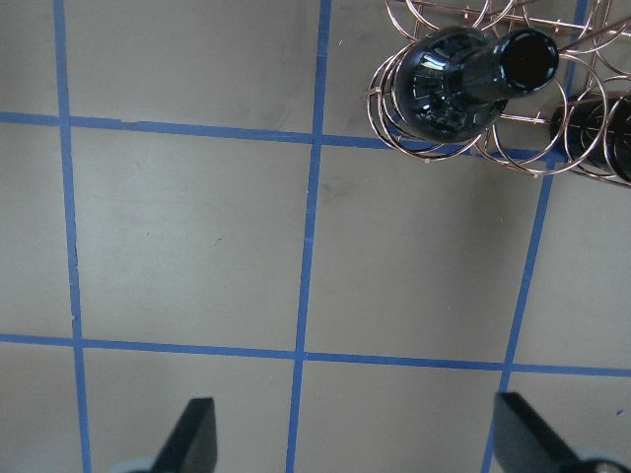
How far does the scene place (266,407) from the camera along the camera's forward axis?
52.8 cm

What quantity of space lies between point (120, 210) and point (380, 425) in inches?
14.89

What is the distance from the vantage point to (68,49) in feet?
1.389

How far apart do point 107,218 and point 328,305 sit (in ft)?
0.812

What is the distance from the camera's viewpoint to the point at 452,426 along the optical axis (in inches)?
21.28

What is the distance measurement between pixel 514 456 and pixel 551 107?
40.0 cm

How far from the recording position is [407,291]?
0.494 metres

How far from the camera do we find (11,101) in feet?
1.426

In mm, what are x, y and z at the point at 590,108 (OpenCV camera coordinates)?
(220, -102, 372)

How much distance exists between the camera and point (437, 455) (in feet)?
1.808

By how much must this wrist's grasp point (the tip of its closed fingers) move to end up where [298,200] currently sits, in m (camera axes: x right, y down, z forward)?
(-0.034, -0.094, 0.306)

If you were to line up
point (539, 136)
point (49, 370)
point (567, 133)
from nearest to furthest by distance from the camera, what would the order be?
point (567, 133)
point (539, 136)
point (49, 370)

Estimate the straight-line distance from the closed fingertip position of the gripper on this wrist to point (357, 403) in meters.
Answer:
0.396

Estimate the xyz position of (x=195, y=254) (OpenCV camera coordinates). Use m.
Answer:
(-0.132, 0.022, 0.478)

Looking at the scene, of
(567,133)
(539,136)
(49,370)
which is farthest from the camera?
(49,370)

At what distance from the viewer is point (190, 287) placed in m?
0.487

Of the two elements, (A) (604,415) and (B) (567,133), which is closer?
(B) (567,133)

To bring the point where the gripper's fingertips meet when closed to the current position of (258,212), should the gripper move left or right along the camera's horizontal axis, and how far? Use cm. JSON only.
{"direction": "left", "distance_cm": 7.5}

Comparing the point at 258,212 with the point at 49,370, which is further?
the point at 49,370

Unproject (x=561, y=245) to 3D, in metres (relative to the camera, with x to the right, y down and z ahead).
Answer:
(0.255, 0.013, 0.483)

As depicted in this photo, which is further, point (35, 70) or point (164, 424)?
point (164, 424)

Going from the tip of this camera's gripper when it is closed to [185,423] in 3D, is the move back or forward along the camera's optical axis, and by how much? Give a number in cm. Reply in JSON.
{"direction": "back", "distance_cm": 3.4}

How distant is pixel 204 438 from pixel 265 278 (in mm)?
357

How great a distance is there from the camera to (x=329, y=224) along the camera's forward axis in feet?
1.550

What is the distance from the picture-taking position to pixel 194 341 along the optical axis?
504 millimetres

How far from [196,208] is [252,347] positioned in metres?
0.166

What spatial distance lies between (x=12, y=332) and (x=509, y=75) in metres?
0.547
